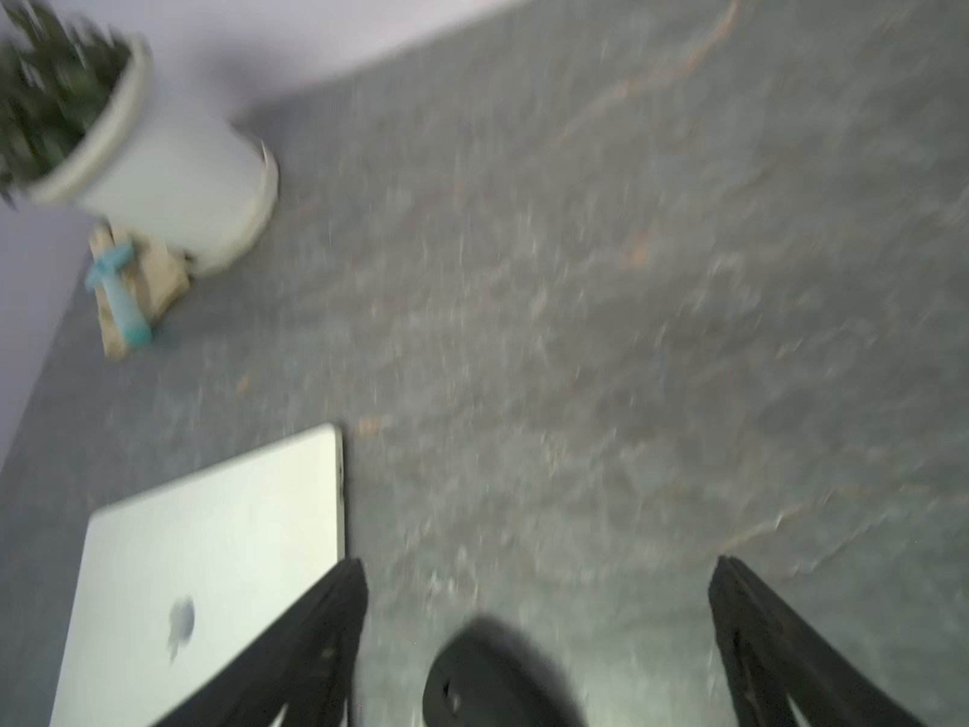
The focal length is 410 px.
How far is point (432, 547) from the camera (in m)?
0.276
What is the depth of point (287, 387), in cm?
36.9
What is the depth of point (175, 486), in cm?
37.8
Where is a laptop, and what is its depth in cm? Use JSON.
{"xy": [202, 556], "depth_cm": 33.9}
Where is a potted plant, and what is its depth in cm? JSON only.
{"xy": [73, 127], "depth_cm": 33.0}
